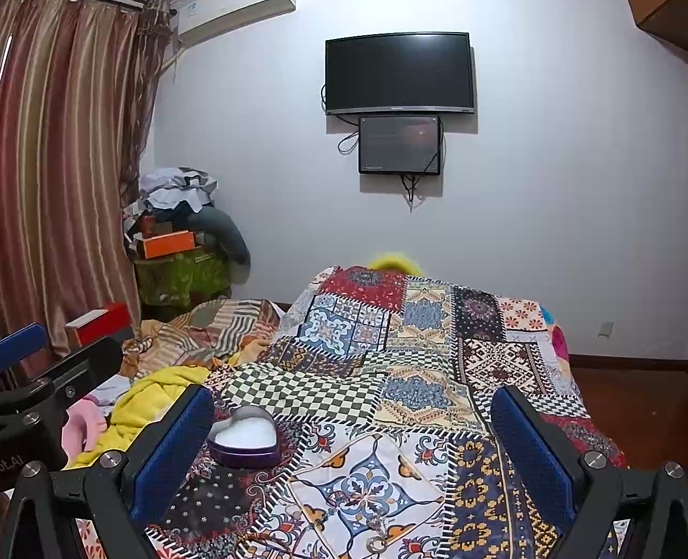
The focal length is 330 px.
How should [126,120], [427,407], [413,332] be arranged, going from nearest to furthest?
[427,407]
[413,332]
[126,120]

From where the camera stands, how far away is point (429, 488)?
0.327 meters

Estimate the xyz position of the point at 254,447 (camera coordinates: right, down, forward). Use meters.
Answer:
(-0.111, 0.205, 0.357)

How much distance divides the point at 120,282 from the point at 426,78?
1977mm

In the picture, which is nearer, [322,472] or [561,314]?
[322,472]

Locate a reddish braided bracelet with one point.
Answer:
(269,558)

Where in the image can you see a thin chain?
(377,542)

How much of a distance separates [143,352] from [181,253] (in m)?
0.791

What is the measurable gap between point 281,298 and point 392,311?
120.7cm

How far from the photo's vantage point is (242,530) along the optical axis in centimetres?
26.4

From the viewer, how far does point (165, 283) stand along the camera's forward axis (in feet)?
5.375

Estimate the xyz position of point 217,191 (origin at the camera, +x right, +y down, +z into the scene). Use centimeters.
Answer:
(-79.0, -55.7, 191.2)

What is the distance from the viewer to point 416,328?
83.3 centimetres

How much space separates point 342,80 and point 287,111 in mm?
364

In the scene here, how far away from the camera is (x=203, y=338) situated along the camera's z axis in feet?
3.703

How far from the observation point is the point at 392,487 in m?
0.336

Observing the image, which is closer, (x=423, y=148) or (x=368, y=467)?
(x=368, y=467)

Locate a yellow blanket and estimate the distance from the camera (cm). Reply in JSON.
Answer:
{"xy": [147, 403], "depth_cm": 53.8}

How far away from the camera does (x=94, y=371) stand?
4.17 inches

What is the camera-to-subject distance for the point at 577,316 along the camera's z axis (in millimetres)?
1459
